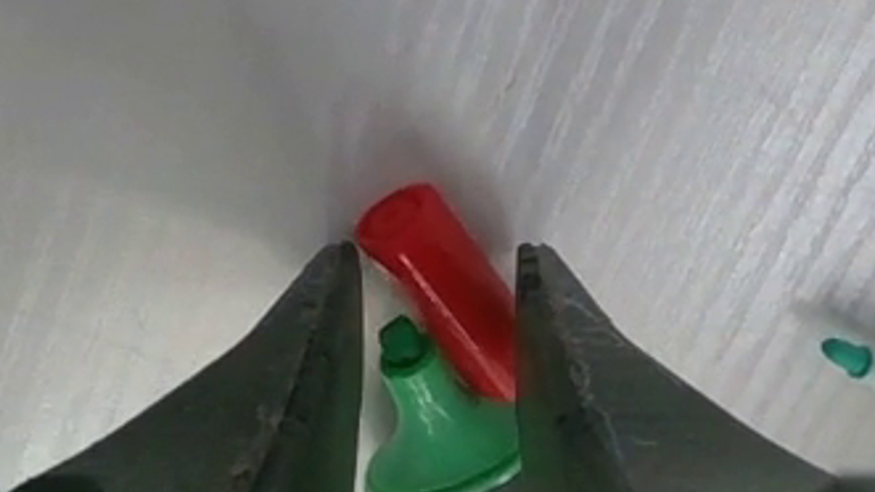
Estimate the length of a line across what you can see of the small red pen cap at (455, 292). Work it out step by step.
True size ~ 1.1 cm
Endpoints: (422, 318), (491, 265)
Apparent size = sqrt((491 - 422)**2 + (318 - 265)**2) = 87 px
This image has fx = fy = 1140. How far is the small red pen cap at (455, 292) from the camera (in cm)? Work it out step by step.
Distance = focal length * true size / apparent size = 1140 * 1.1 / 87 = 14.4 cm
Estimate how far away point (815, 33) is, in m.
0.146
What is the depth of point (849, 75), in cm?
14.9
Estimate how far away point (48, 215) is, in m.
0.140
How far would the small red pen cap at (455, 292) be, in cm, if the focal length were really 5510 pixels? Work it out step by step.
Distance = focal length * true size / apparent size = 5510 * 1.1 / 87 = 69.7 cm
